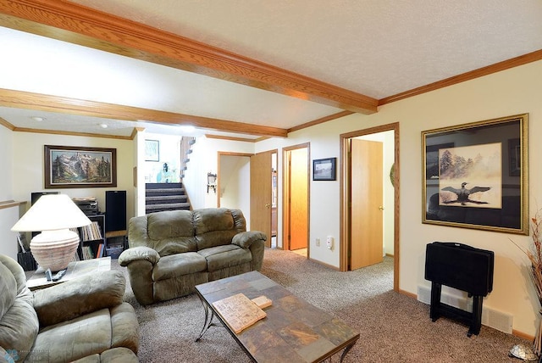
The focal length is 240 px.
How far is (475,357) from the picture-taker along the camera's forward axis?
185cm

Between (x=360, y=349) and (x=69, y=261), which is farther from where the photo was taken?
(x=69, y=261)

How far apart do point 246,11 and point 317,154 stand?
2863 millimetres

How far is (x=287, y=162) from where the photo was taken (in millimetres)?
4824

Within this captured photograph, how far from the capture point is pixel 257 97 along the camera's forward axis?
2967mm

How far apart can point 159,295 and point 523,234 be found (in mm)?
3507

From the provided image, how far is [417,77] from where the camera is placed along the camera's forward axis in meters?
2.42

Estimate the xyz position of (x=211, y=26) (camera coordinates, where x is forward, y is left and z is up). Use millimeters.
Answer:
(1625, 403, 1042)

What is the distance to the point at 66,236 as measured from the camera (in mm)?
2244

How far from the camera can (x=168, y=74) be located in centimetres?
231

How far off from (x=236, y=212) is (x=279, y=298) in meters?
2.27

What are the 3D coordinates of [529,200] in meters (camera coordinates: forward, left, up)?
(2.01, -2.16, -0.16)

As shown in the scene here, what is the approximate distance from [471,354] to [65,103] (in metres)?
4.72

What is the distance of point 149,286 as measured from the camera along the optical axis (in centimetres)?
259

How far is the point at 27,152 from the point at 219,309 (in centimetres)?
517

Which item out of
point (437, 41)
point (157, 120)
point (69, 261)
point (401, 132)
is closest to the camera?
point (437, 41)

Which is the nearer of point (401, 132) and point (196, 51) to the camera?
point (196, 51)

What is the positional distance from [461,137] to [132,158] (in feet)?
18.8

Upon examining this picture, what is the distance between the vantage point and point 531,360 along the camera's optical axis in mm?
1805

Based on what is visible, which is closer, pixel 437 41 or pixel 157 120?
pixel 437 41

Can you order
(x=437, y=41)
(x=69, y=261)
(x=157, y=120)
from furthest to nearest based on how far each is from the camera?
(x=157, y=120) > (x=69, y=261) > (x=437, y=41)

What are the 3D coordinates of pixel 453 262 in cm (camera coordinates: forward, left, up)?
(222, -168, -75)

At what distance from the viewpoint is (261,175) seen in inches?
211
